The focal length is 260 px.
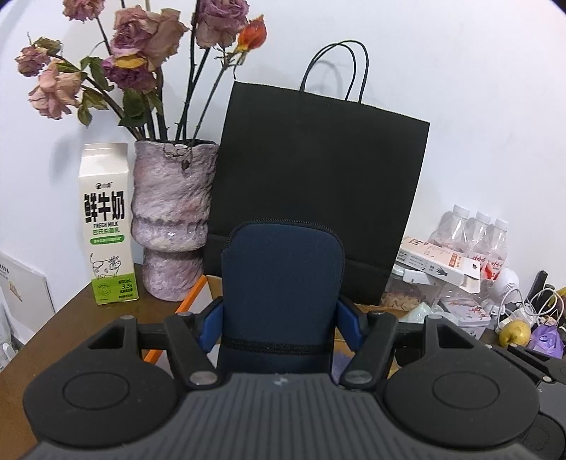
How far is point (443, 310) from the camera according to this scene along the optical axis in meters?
0.377

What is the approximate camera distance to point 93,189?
0.268 m

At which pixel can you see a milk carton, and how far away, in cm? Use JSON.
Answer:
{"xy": [106, 223], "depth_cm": 29.2}

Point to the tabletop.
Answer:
(42, 340)

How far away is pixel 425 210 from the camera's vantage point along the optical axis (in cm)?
41.7

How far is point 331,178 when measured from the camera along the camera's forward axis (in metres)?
0.302

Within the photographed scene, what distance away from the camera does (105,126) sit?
0.392 m

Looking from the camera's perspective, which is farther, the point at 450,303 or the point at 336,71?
the point at 450,303

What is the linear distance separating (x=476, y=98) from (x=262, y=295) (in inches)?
19.88

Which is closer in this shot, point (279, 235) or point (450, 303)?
point (279, 235)

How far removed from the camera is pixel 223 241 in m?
0.336

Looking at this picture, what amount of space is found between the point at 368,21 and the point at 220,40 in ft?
0.932

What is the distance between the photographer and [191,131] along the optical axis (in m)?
0.390

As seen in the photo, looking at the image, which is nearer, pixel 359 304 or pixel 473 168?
pixel 359 304

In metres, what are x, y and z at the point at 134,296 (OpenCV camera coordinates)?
(-0.226, 0.094, 0.354)

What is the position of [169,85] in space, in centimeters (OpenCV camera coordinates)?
(-19.1, -25.7, 36.7)

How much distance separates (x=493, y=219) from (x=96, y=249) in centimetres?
69.5

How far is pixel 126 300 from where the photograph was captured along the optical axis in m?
0.346

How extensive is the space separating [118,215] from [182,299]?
16.1 centimetres
